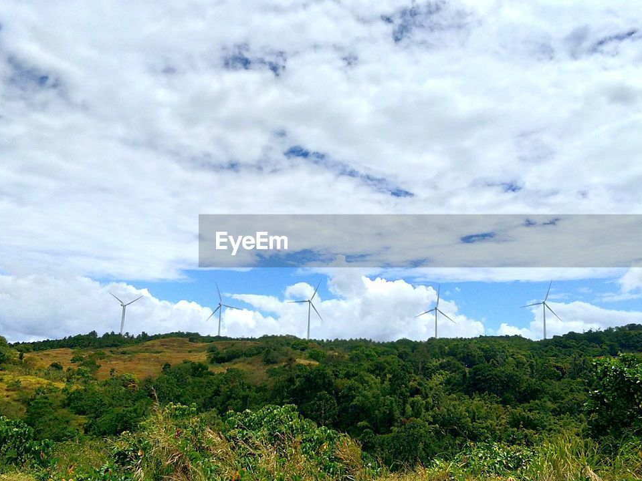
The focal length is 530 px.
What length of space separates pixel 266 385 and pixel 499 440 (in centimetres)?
2865

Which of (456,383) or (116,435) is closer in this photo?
(116,435)

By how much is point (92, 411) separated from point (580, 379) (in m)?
50.2

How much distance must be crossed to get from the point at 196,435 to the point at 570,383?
57.8m

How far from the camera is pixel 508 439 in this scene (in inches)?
1788

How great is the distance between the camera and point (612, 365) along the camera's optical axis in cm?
1423

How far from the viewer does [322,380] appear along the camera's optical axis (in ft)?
198

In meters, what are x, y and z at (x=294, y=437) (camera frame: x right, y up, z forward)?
(-0.54, -4.08, 10.98)

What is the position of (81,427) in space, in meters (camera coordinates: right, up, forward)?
(-19.43, -15.27, 43.35)

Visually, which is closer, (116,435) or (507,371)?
(116,435)

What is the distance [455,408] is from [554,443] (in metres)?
51.3

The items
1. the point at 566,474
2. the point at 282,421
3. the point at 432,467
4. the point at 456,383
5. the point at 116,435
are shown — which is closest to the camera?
the point at 566,474

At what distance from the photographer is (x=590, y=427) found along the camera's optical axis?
49.4ft

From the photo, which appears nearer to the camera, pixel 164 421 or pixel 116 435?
pixel 164 421

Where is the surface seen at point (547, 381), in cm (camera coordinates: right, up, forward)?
(2564, -1595, 5974)

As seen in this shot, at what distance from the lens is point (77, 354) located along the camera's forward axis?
259 ft

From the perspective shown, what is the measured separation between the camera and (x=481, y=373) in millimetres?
63061

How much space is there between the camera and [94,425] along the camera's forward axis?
142 ft

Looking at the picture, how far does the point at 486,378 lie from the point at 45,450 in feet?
185

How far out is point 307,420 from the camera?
15.6 metres

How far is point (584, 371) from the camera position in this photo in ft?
195

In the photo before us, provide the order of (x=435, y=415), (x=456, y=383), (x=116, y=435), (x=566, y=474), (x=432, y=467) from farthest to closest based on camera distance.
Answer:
(x=456, y=383), (x=435, y=415), (x=116, y=435), (x=432, y=467), (x=566, y=474)

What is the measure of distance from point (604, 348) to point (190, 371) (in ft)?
184
